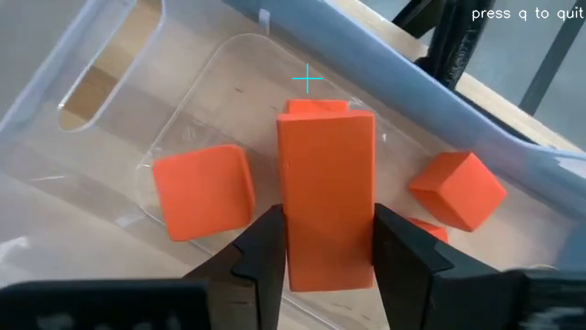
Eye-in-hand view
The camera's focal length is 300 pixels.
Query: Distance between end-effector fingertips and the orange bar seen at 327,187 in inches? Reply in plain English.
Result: Right now, the orange bar seen at 327,187 is 0.8 inches from the gripper tips.
